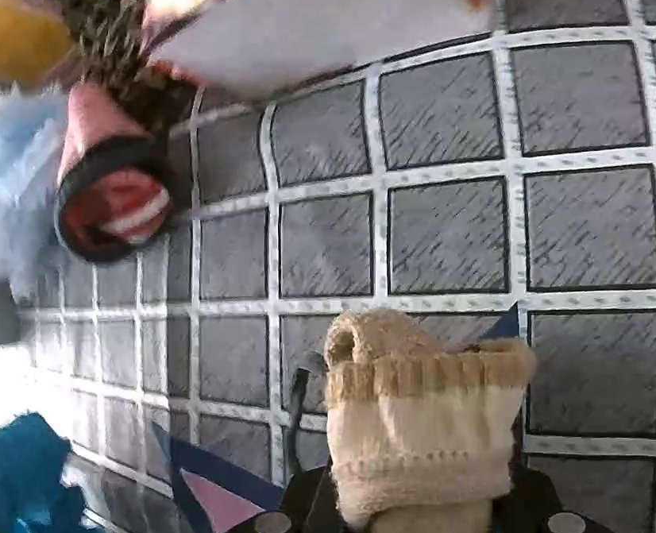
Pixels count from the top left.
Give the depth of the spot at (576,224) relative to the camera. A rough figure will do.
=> 12 cm.
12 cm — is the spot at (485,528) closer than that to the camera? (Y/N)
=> Y.
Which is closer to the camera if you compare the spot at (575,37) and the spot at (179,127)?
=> The spot at (575,37).
